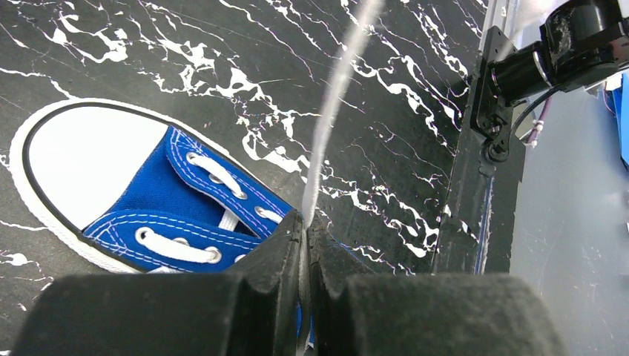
how far away is the shoe at (141, 200) from the camera in this shot -> 0.157 metres
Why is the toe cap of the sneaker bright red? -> The toe cap isn't red; it's white with a dark line around its edge.
Of the spot at (595, 75) and the spot at (196, 251), which sits deeper in the scene? -> the spot at (595, 75)
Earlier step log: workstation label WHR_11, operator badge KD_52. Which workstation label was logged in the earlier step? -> WHR_11
The spot at (196, 251) and the shoe at (141, 200): distance? -> 0.037 metres
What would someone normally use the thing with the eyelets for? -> It's a shoe, normally worn to protect and cushion the foot while walking.
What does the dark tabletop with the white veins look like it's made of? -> It looks like black marble, or a surface printed to resemble it.
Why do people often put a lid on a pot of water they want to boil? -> The lid traps heat and steam, so the water boils faster.
